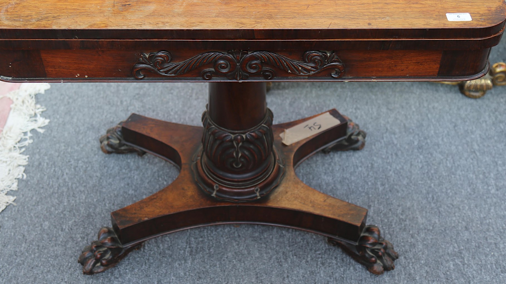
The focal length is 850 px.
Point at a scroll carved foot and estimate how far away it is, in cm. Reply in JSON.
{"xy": [371, 250], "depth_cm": 176.7}
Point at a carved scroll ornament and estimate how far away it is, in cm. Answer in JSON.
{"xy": [239, 64], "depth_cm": 141.0}
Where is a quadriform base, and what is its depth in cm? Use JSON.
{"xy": [241, 207], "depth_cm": 182.2}
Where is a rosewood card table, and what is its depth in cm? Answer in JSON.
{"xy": [238, 37], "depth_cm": 137.3}
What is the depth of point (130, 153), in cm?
206.5
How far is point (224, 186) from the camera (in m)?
1.831
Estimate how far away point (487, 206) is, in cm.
191.3
